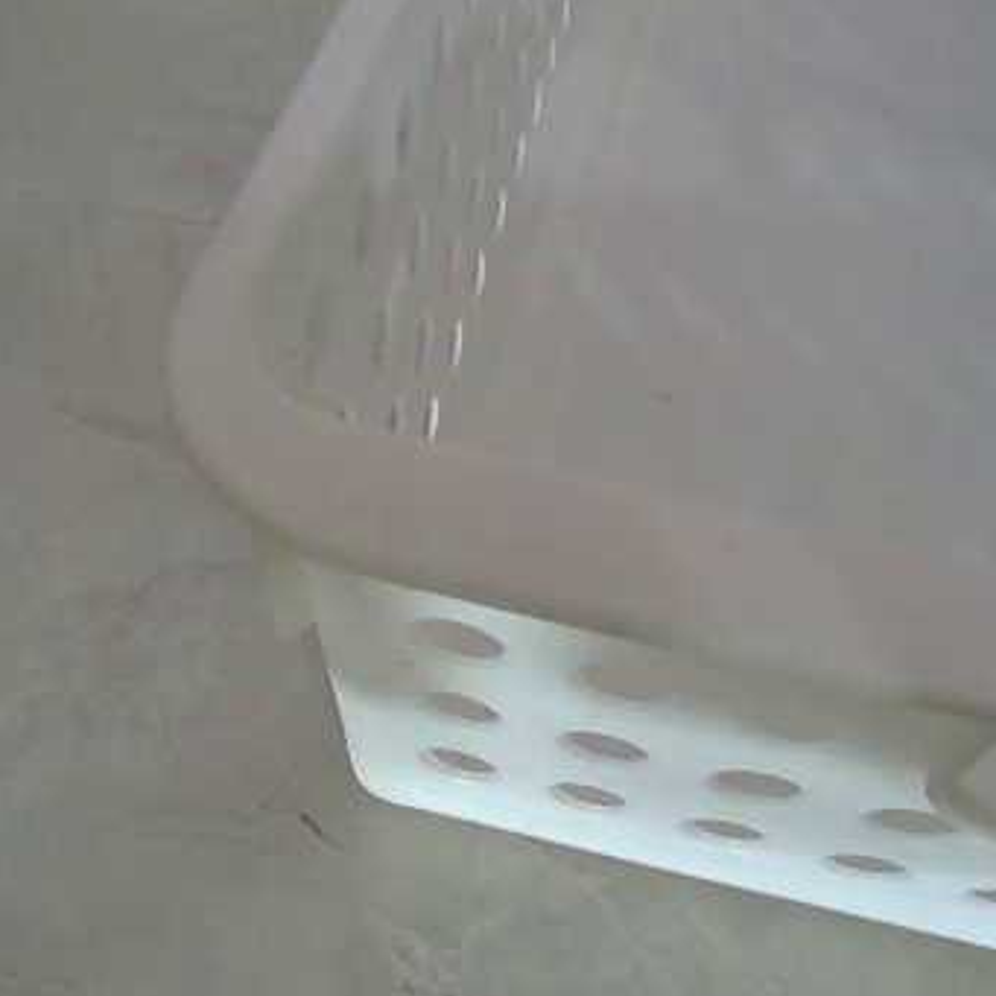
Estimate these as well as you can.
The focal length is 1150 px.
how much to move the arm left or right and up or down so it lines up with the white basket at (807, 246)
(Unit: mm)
65 to the right / 20 up
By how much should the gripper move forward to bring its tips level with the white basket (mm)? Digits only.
137
